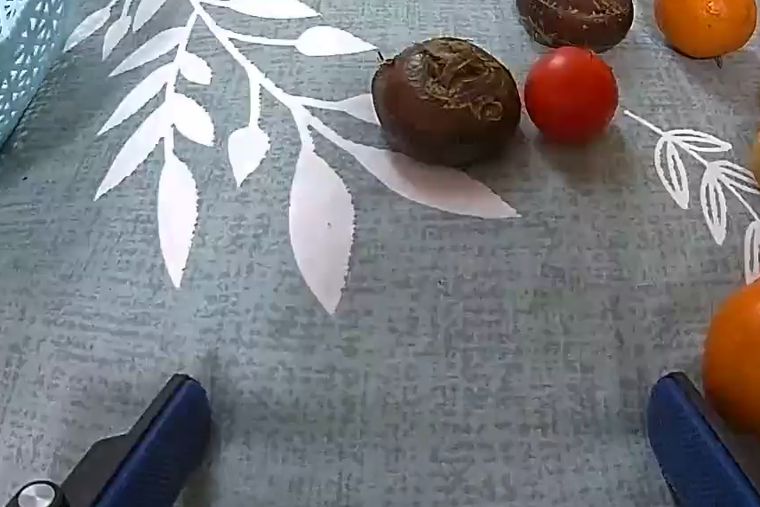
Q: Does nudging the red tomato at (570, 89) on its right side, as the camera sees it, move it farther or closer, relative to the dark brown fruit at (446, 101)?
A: closer
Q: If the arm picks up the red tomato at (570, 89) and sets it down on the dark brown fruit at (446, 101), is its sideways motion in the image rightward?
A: no
